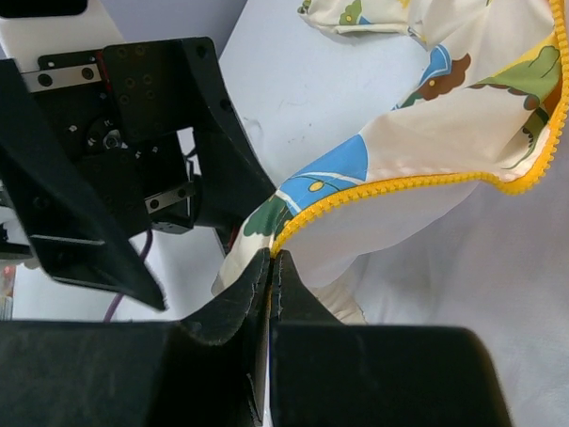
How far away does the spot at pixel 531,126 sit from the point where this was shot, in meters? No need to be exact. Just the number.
0.17

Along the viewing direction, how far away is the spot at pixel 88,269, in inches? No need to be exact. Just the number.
7

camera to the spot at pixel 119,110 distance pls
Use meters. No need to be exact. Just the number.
0.19

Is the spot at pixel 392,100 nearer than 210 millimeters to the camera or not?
No

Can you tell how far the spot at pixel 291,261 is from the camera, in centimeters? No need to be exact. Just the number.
13

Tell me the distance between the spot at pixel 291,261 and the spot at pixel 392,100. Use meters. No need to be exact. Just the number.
0.23

